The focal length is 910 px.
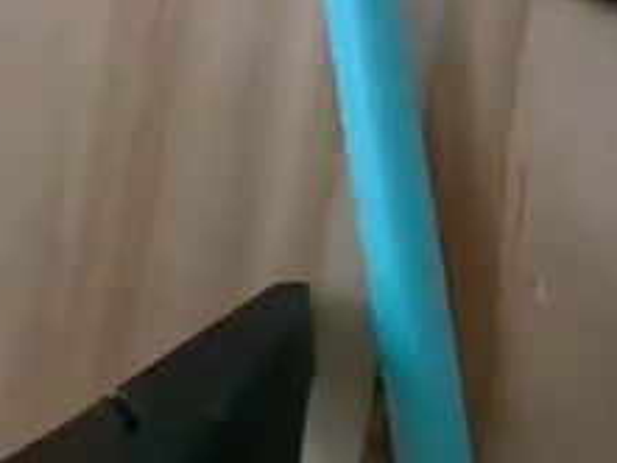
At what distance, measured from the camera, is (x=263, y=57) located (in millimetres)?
106

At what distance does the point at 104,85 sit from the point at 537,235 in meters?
0.054

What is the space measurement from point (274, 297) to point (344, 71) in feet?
0.086

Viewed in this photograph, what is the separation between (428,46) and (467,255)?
2.6cm

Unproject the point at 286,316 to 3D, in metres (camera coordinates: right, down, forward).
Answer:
(-0.002, 0.009, 0.095)

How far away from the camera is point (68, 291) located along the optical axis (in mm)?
108

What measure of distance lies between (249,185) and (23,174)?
26 mm

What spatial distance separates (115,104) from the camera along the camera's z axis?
107 millimetres

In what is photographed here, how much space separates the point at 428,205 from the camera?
10.2 cm

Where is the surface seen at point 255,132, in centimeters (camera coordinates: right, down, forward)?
(-0.6, -1.2, 10.7)

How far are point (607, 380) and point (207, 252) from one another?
5.1 cm

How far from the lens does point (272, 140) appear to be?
107mm

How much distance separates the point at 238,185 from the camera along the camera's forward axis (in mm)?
107

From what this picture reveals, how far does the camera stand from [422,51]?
106 mm

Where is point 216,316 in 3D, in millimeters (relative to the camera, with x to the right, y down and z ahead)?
(-10, 10, 109)

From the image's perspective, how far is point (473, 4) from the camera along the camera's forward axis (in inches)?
4.16

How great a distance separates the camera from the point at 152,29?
10.6cm
